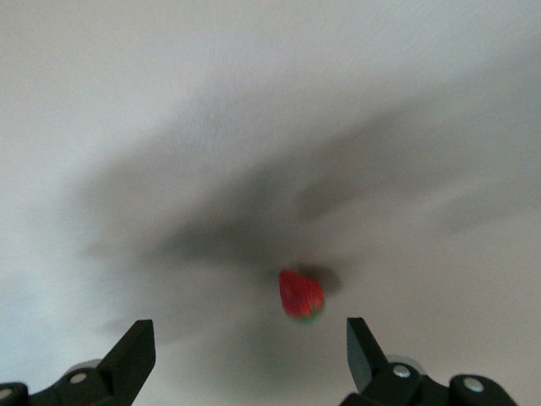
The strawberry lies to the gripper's right.
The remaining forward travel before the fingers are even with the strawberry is 58 millimetres.
